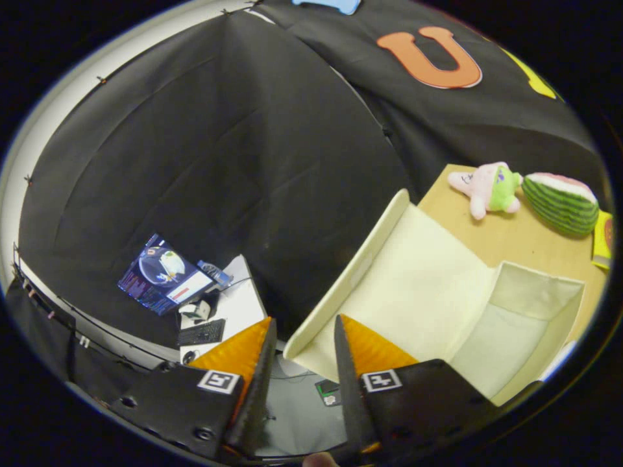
> Need depth of the lit monitor at (164, 275) from the camera.
Approximately 70.8 cm.
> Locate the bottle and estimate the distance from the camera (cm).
No bottle in view.
> Point to a keyboard.
(200, 333)
> Give the pixel coordinates of a wooden table.
(487, 237)
